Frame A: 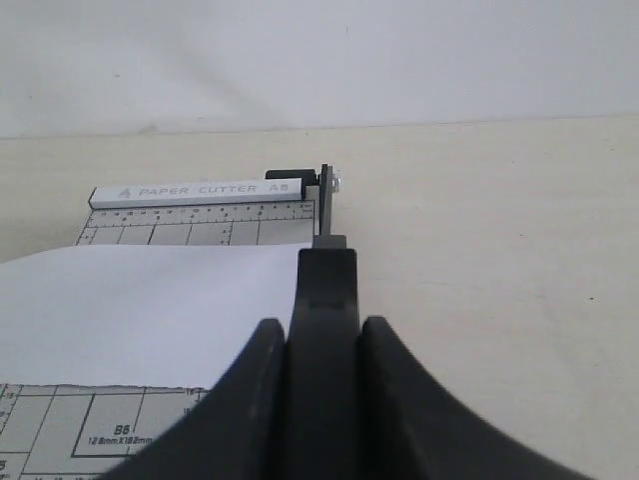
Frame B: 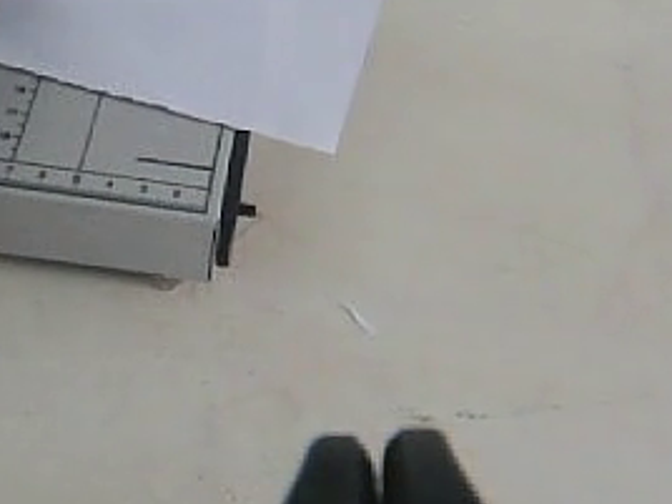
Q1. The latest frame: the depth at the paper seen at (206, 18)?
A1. 16.9 in

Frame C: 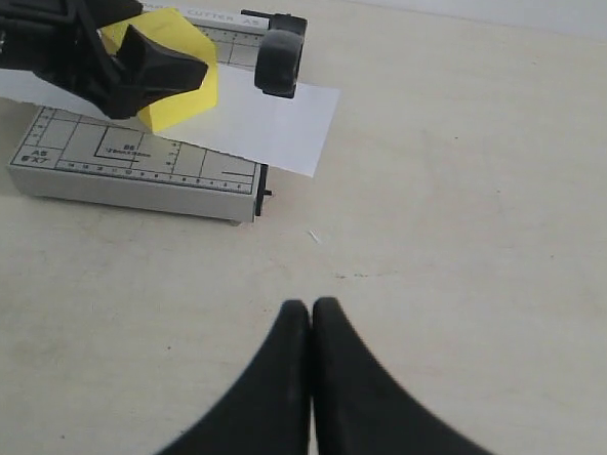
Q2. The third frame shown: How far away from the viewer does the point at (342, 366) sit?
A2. 3.4 in

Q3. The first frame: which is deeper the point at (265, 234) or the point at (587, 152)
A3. the point at (587, 152)

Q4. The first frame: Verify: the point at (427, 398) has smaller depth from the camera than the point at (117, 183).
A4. yes

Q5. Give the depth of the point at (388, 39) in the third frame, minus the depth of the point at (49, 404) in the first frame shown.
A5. 12.4 in

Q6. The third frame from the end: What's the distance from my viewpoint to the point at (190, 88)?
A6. 19.7 in

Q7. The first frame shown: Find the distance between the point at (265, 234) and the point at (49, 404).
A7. 6.5 in

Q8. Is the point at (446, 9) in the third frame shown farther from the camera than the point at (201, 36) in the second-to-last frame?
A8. yes

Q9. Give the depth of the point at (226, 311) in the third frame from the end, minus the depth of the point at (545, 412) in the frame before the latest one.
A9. -3.4 in

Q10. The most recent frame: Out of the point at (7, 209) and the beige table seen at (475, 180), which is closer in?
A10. the point at (7, 209)

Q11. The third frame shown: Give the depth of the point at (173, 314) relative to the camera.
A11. 13.9 in

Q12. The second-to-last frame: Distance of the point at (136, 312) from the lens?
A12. 15.6 in

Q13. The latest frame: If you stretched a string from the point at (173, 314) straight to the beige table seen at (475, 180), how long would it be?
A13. 11.3 in

